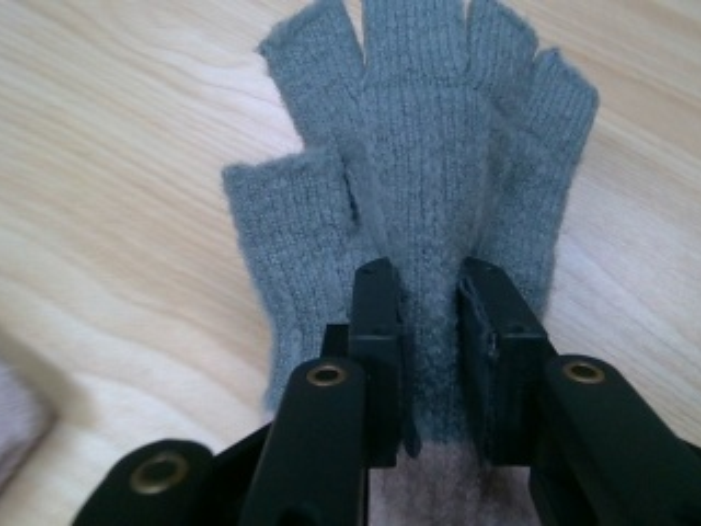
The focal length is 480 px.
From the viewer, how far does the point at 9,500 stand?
158 mm

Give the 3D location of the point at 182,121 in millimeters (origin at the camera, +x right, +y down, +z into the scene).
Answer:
(-64, -54, 187)

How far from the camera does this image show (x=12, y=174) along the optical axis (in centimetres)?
18.8

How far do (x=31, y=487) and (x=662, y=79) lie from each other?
0.264m

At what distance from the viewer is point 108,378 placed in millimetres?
165

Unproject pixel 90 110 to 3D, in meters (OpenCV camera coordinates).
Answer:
(-0.101, -0.060, 0.192)

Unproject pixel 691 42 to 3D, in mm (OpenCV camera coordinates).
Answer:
(134, -87, 177)

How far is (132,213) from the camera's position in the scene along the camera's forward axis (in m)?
0.180

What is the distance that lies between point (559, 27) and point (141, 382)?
20.4 cm

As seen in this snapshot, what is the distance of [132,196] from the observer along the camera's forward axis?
0.181m

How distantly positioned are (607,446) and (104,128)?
199 mm

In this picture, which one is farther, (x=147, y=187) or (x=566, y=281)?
(x=147, y=187)

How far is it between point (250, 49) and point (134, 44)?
0.157 ft

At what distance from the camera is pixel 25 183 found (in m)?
0.187

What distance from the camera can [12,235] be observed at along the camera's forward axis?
182 millimetres

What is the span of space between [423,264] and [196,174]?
0.125 m

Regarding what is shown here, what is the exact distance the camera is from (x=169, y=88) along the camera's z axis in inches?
7.55

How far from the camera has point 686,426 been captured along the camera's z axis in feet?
0.472

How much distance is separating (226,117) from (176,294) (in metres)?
0.070

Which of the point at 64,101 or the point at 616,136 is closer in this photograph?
the point at 616,136

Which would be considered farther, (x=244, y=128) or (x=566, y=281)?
(x=244, y=128)
